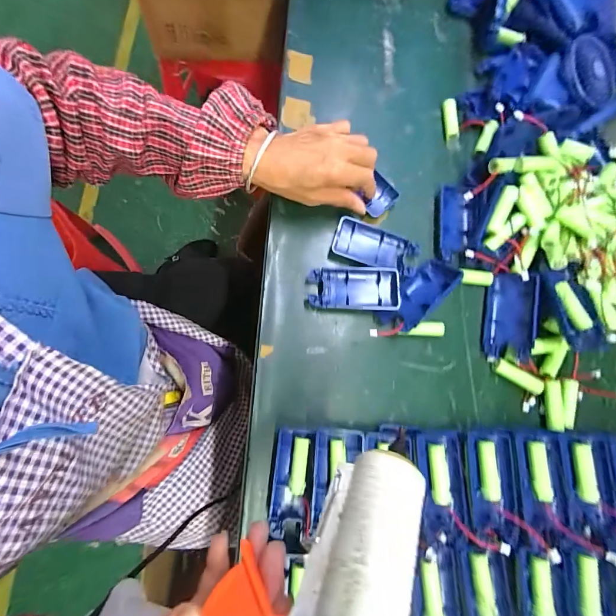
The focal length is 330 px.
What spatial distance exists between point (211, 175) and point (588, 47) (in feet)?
1.499

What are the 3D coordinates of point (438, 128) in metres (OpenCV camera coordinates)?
(0.160, -0.225, 0.423)

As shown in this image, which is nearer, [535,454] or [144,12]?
[535,454]

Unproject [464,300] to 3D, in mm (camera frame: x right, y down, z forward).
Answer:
(173, -8, 382)

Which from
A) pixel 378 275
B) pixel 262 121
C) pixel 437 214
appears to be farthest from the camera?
pixel 437 214

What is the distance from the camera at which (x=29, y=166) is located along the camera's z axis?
234mm

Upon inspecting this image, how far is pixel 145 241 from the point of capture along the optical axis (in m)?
1.045

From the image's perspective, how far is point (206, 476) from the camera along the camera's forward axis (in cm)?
48.0

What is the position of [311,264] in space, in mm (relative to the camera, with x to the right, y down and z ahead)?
(1, -49, 366)

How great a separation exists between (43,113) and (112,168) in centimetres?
7.4

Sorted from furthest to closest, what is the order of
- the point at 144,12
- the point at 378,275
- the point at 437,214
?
the point at 144,12 > the point at 437,214 > the point at 378,275

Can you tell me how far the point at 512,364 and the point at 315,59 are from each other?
1.428 feet

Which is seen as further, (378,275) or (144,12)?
(144,12)

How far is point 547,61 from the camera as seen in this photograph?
0.424 meters

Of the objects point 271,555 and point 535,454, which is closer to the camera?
point 271,555

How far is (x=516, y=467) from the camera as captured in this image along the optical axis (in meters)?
0.324

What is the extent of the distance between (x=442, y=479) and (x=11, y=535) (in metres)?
0.337

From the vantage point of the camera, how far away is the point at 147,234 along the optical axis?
3.454 feet

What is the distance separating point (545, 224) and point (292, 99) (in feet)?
1.047

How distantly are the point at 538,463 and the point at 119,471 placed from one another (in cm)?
44.4

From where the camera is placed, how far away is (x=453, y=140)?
415 millimetres

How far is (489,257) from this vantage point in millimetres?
362

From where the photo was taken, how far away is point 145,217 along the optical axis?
1061 millimetres
